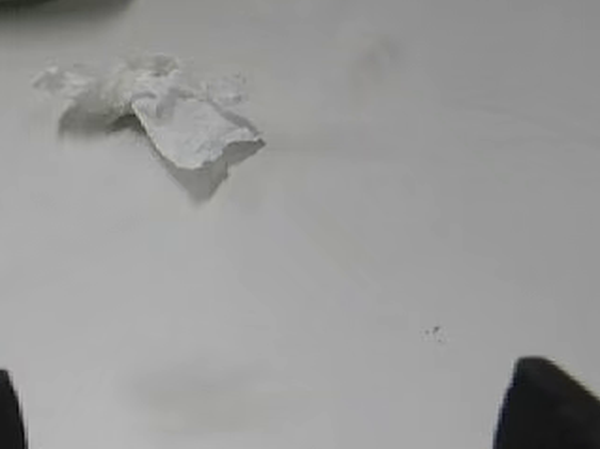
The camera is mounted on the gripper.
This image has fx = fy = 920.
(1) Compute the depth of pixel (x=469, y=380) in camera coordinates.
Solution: 0.370 metres.
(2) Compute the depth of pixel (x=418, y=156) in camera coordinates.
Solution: 0.452 metres.
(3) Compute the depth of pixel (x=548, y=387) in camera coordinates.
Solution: 0.111 metres.
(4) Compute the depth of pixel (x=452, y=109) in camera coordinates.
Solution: 0.474 metres.
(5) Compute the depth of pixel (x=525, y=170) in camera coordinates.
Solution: 0.446 metres.
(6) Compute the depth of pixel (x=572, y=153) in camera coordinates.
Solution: 0.453 metres.
